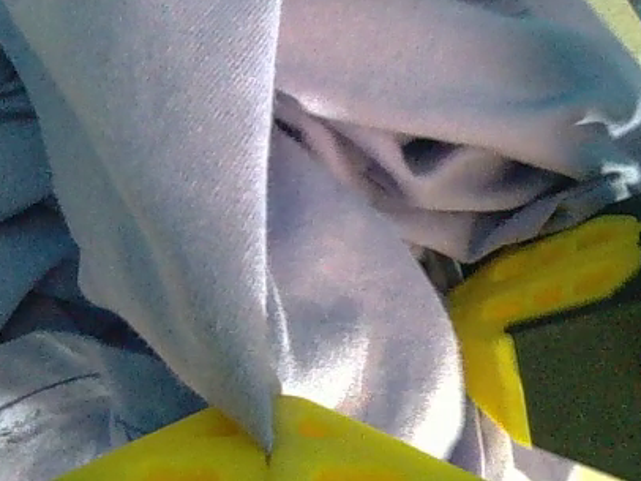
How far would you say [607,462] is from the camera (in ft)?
0.522

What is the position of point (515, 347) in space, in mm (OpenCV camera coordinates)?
(47, 26, 155)

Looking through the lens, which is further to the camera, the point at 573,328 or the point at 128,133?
the point at 573,328

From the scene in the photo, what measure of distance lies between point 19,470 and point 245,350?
112mm

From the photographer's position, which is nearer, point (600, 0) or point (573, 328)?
point (573, 328)

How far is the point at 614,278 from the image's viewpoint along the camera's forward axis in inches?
5.87

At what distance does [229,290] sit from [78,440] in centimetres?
11.1

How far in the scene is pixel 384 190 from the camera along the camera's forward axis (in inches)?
6.50

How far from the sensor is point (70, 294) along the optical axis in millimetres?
171

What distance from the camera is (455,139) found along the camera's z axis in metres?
0.155

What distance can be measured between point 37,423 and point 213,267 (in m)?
0.108

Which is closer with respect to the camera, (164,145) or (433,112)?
(164,145)

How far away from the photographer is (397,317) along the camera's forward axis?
0.445ft

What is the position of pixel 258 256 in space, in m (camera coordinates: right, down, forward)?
(-0.008, 0.002, 0.079)

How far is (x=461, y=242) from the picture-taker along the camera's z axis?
178mm

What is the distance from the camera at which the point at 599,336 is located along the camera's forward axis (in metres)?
0.144

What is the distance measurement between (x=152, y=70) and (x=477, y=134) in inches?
3.82

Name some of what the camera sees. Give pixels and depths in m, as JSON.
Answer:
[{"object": "t-shirt", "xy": [152, 114], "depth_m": 0.079}]
